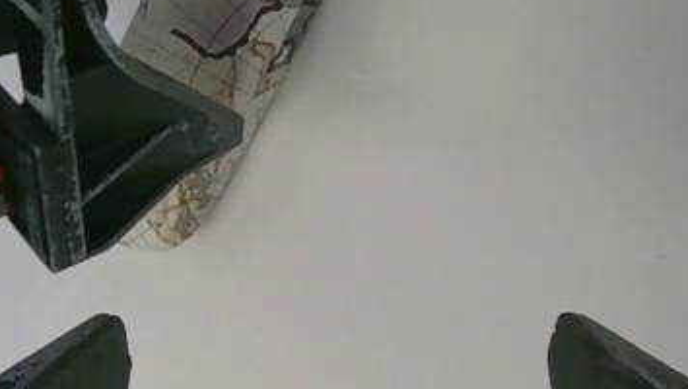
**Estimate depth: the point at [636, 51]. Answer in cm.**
~27.0 centimetres

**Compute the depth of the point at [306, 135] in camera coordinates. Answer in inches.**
~12.9 inches

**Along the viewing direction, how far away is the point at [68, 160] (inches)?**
~8.8 inches

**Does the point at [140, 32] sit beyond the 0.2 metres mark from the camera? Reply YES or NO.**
YES

